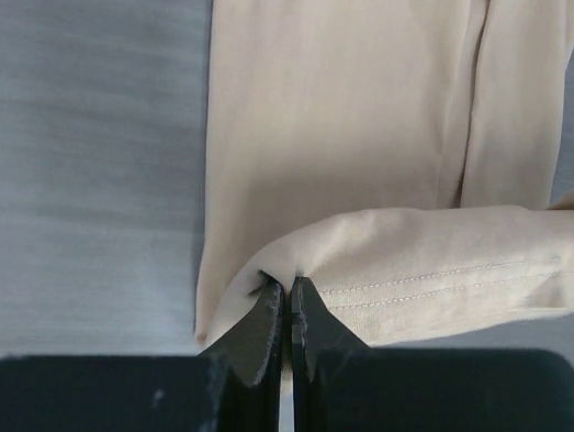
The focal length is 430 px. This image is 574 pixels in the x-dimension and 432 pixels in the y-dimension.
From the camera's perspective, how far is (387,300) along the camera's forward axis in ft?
0.515

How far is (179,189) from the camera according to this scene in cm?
21.7

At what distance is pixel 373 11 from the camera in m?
0.222

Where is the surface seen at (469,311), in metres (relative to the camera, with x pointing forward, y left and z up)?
(0.169, -0.073, -0.038)

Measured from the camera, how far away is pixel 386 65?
231 mm

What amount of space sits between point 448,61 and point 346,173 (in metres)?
0.085

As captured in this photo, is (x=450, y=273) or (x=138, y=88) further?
(x=138, y=88)

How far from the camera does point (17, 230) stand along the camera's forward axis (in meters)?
0.200

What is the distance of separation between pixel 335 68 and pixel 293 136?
0.135 ft

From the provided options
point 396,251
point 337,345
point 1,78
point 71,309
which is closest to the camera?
point 337,345

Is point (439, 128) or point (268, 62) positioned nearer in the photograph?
point (268, 62)

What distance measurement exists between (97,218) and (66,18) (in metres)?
0.088

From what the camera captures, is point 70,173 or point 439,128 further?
point 439,128

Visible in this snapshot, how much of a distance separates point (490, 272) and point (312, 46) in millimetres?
135

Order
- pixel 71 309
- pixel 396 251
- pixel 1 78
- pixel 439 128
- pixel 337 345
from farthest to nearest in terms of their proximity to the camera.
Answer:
1. pixel 439 128
2. pixel 71 309
3. pixel 1 78
4. pixel 396 251
5. pixel 337 345

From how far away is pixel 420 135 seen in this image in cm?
24.4

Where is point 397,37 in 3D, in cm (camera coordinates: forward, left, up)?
(22.9, -5.9, 9.4)

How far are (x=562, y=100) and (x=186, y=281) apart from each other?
25.0 centimetres

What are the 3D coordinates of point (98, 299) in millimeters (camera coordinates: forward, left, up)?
(217, 95, -42)

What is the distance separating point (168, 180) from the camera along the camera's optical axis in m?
0.214

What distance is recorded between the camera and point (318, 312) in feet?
0.346

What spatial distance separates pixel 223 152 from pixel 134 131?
4.2cm

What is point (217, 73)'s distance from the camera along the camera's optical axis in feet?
0.681
